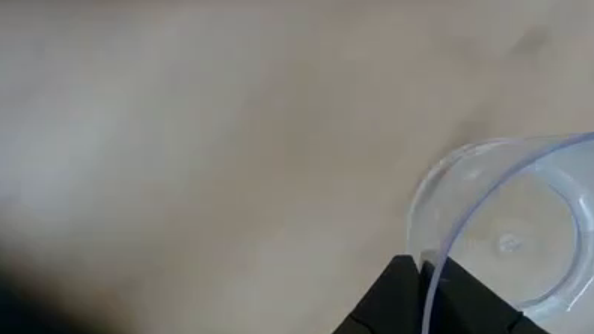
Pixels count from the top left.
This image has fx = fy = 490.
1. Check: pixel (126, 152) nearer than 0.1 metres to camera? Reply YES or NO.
NO
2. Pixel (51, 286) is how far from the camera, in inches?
The depth is 10.4 inches.
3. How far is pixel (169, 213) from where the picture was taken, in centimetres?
The depth is 25.9 centimetres.
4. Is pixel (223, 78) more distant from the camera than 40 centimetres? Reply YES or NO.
NO
